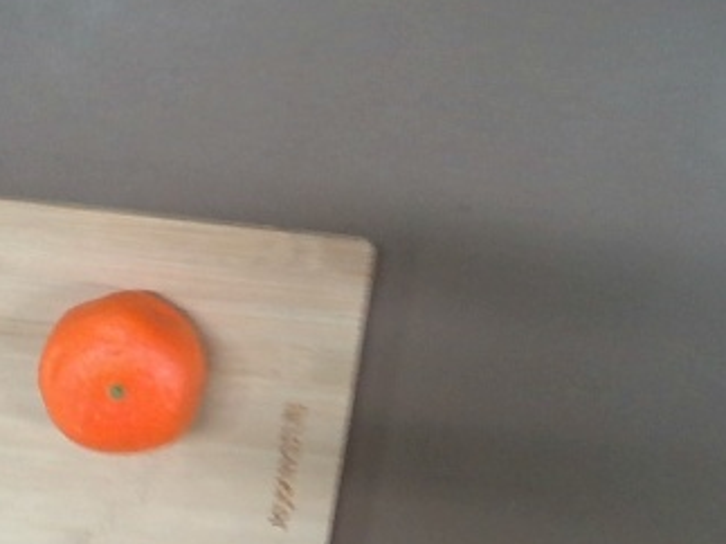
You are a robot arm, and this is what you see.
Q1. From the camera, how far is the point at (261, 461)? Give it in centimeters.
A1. 43.5 centimeters

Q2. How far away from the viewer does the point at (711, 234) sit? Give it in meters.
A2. 0.456 meters

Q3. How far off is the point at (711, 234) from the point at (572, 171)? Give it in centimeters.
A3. 7.7 centimeters

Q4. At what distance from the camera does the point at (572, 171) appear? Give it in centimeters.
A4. 44.1 centimeters

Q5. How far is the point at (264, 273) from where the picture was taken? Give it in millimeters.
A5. 417 millimeters

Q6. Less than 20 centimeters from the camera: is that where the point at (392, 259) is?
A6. no

